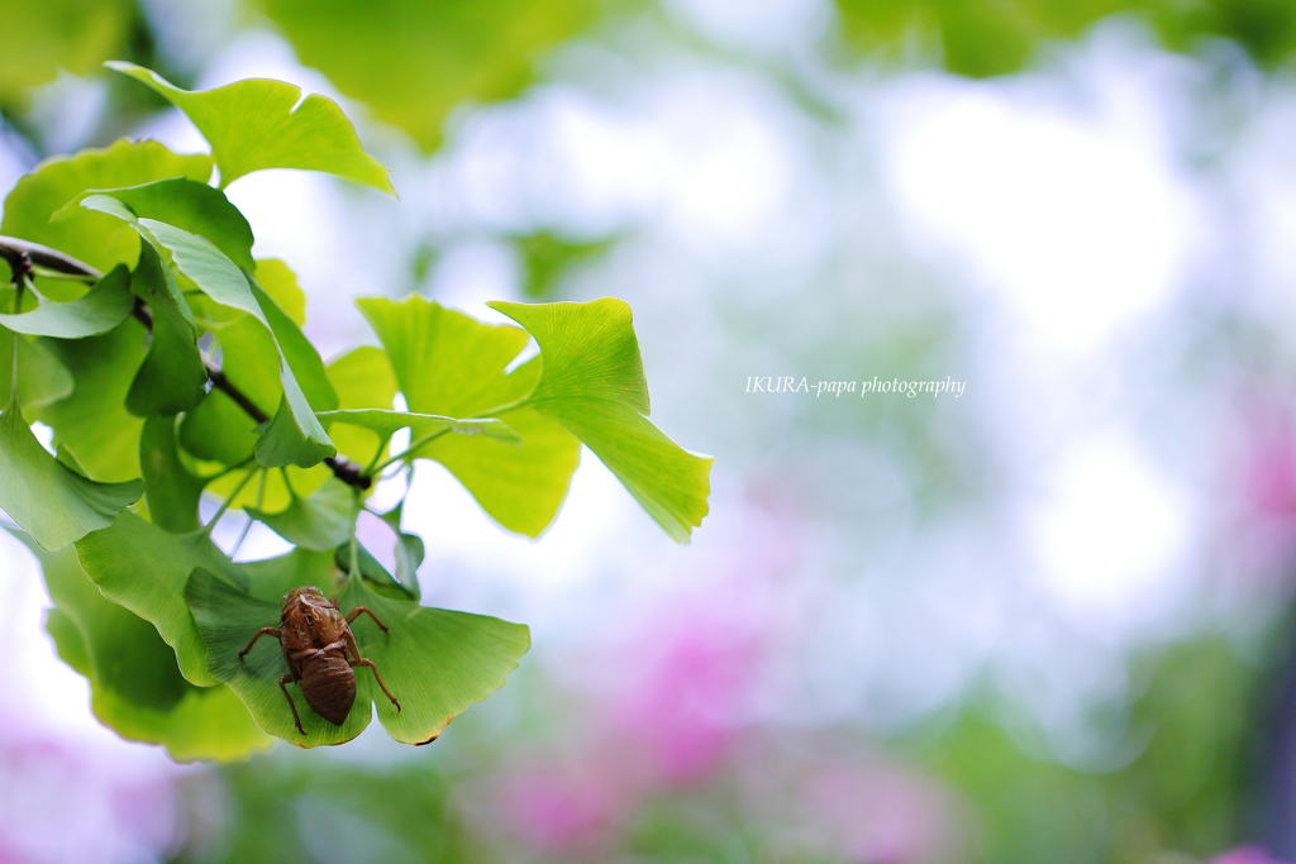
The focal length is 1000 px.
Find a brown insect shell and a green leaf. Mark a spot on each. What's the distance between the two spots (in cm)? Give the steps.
Brown insect shell: pixel (318, 652), depth ≈ 18.8 cm
Green leaf: pixel (400, 657), depth ≈ 20.8 cm
Offset in the image plane ≈ 1.2 cm
Depth offset = 20.8 - 18.8 = 2.0 cm
Straight-line distance = √(offset in the image plane² + depth offset²) = √(1.2² + 2.0²) = 2.3 cm
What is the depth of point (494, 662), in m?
0.207
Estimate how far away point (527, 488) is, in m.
0.275
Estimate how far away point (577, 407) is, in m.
0.225
